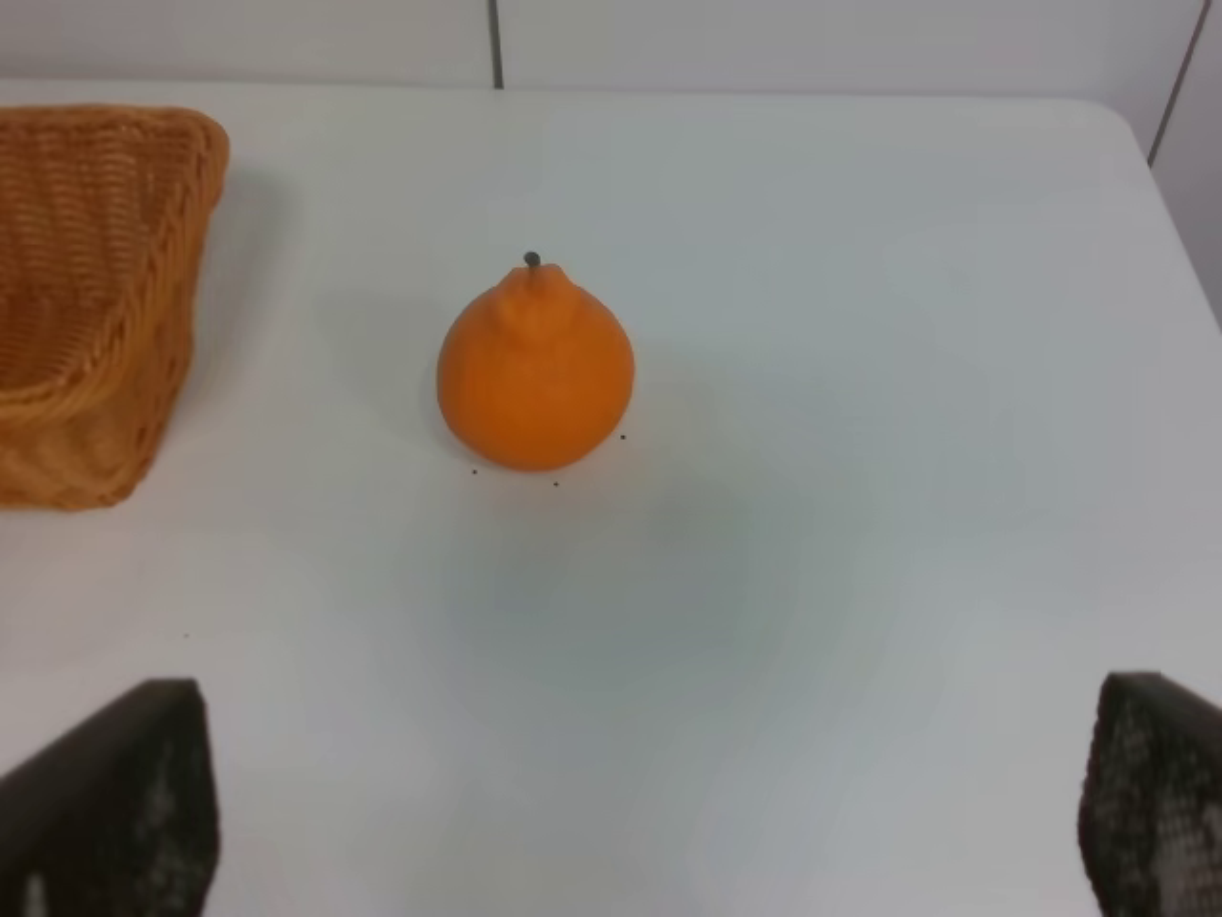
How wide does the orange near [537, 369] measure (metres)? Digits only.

0.08

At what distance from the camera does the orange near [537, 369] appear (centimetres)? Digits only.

45

